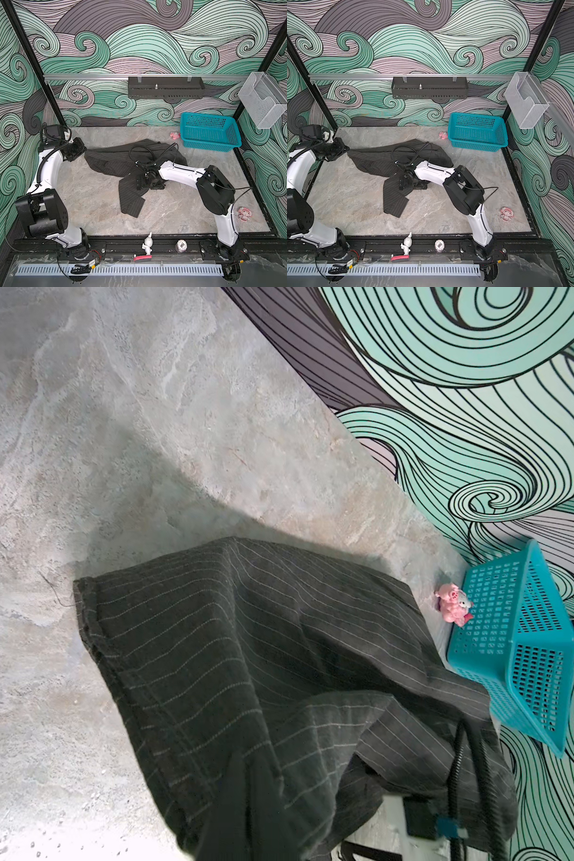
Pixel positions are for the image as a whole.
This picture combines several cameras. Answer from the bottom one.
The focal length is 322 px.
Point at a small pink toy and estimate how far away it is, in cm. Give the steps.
Pixel: (454, 603)
Edge pixels: (438, 588), (467, 621)
Span in the image = √((467 - 438)² + (621 - 588)²) = 44 px
Actual span ≈ 7.2 cm
Distance = focal length × actual span / span in the image = 322 × 7.2 / 44 = 52.7 cm
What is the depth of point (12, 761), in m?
0.221
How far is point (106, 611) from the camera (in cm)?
21.4
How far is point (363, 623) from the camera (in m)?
0.333
